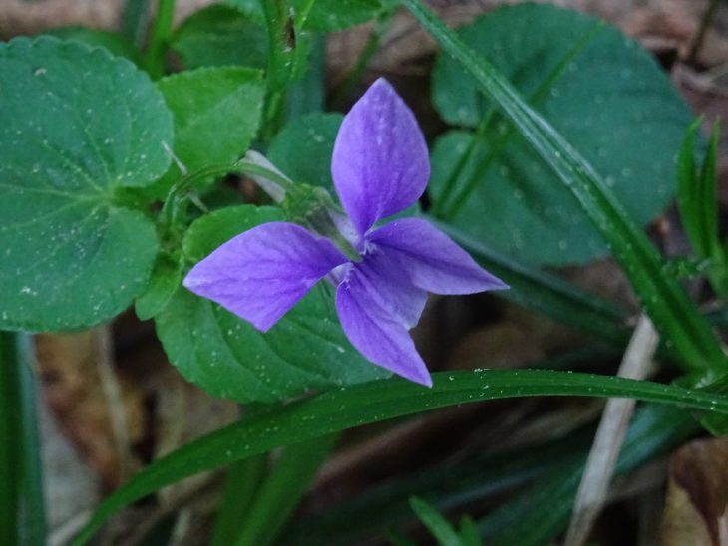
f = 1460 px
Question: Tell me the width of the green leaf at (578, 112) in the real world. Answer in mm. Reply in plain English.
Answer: The real-world width of the green leaf at (578, 112) is close to 23 mm.

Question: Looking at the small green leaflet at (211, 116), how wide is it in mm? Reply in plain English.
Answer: A grasp on the small green leaflet at (211, 116) requires a jaw opening of about 8 mm.

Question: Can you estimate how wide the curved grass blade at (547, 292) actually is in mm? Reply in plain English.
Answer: To fit around the curved grass blade at (547, 292), the fingers should spread 3 mm.

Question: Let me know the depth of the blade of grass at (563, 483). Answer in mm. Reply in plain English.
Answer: The distance between the lens and the blade of grass at (563, 483) is 117 mm.

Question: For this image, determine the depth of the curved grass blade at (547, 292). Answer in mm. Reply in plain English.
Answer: The camera is separated from the curved grass blade at (547, 292) by 123 mm.

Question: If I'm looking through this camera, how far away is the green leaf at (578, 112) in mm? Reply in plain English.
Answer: Measured from the camera, the green leaf at (578, 112) is 134 mm away.

